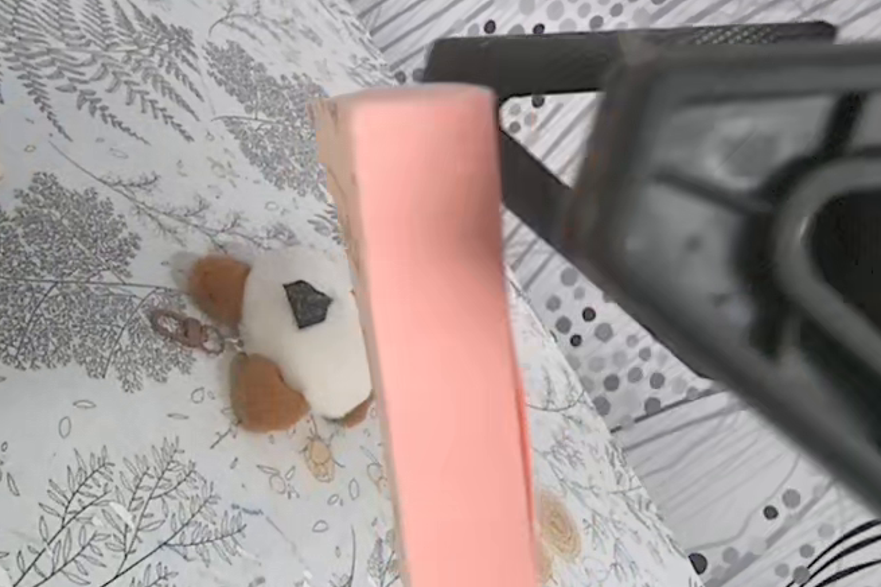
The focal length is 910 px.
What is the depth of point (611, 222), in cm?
6.2
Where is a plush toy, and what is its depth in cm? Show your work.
Pixel: (281, 302)
Opposite edges: (267, 252), (293, 423)
Apparent size = √((293 - 267)² + (423 - 252)²) = 173 px
Physical size ≈ 6.7 cm
Depth = focal length × physical size / apparent size = 910 × 6.7 / 173 = 35.2 cm
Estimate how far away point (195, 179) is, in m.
0.424
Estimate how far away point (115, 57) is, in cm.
43.0
